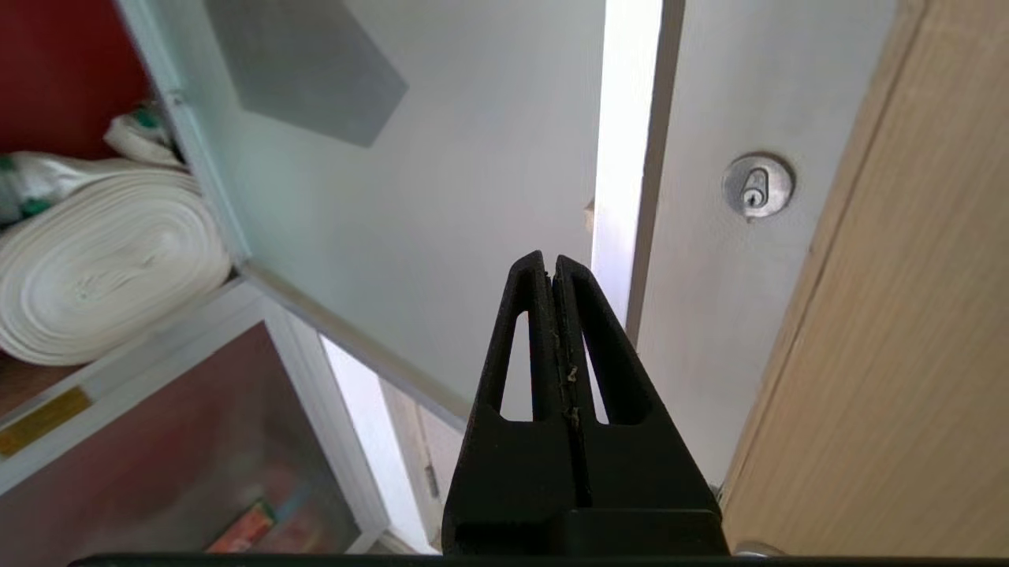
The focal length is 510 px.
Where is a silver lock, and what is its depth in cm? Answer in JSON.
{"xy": [758, 182], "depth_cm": 36.8}
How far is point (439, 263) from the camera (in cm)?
43.8
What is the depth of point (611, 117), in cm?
23.5
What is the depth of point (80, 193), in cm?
58.1
